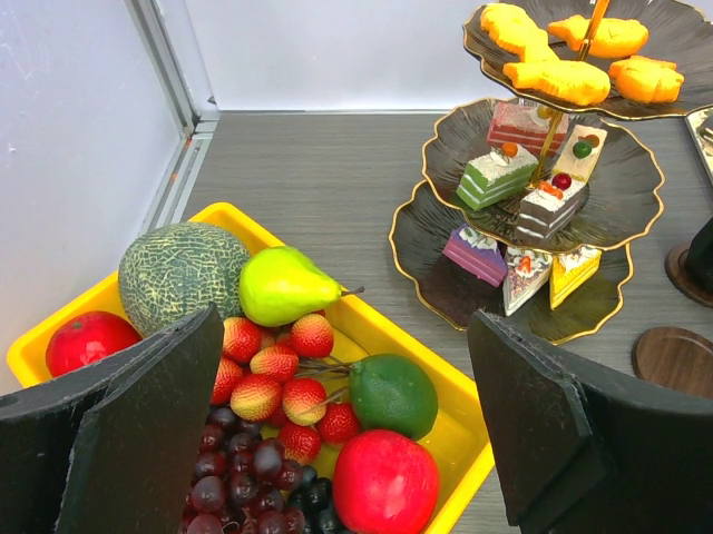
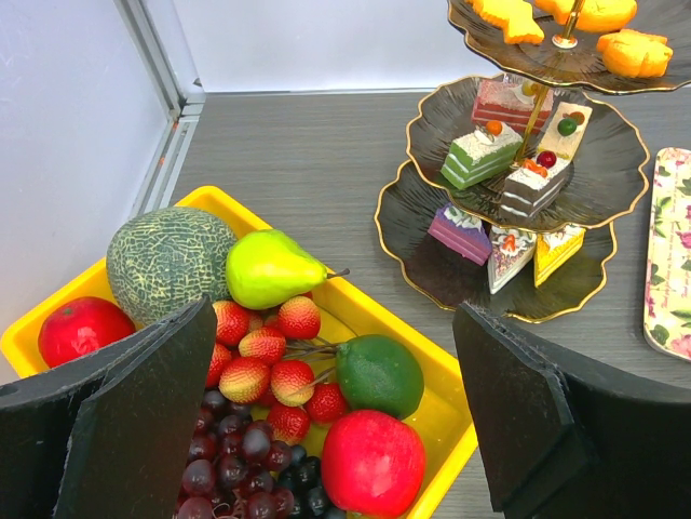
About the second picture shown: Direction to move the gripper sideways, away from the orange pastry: left.
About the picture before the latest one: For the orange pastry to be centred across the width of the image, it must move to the left.
